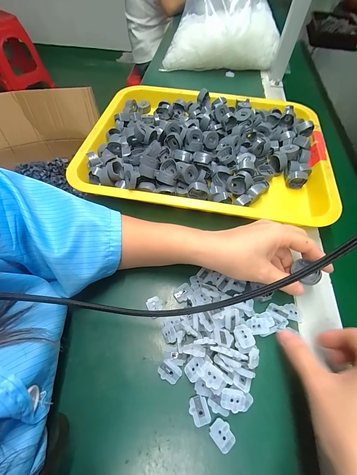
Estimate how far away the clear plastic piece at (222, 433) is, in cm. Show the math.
Edge pixels: (214, 421), (231, 448)
Physical size ~ 2.8 cm
Apparent size = sqrt((231 - 214)**2 + (448 - 421)**2) = 32 px
Focal length ~ 220 px
Depth = focal length * physical size / apparent size = 220 * 2.8 / 32 = 19.2 cm
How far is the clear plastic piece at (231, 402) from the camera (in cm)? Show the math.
Edge pixels: (233, 388), (233, 413)
Physical size ~ 2.2 cm
Apparent size = 413 - 388 = 25 px
Depth = focal length * physical size / apparent size = 220 * 2.2 / 25 = 19.4 cm
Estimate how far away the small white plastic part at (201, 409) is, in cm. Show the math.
Edge pixels: (194, 396), (203, 426)
Physical size ~ 2.8 cm
Apparent size = sqrt((203 - 194)**2 + (426 - 396)**2) = 31 px
Depth = focal length * physical size / apparent size = 220 * 2.8 / 31 = 19.9 cm
